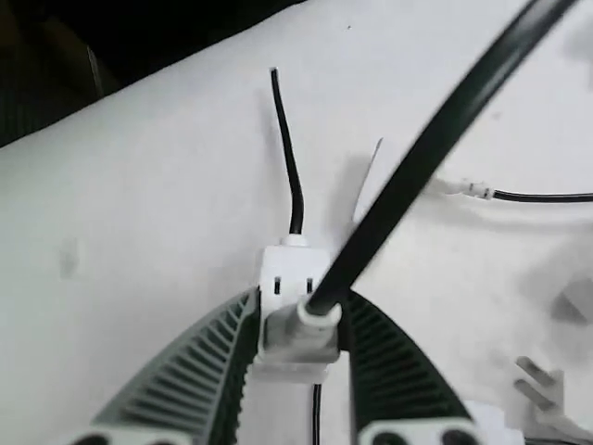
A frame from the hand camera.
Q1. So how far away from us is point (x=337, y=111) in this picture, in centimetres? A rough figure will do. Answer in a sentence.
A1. The estimated depth of point (x=337, y=111) from the camera is 26 centimetres.

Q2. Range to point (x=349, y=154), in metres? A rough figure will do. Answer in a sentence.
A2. The camera is separated from point (x=349, y=154) by 0.25 metres.

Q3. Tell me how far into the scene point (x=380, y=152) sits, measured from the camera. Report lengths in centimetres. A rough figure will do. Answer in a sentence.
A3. The distance from the camera to point (x=380, y=152) is 21 centimetres.

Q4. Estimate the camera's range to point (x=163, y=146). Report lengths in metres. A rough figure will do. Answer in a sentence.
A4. In camera coordinates, point (x=163, y=146) has a depth of 0.29 metres.

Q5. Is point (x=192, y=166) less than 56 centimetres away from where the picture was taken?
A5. Yep

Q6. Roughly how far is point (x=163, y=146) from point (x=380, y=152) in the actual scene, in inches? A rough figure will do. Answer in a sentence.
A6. As the crow flies, point (x=163, y=146) to point (x=380, y=152) is 6 inches.

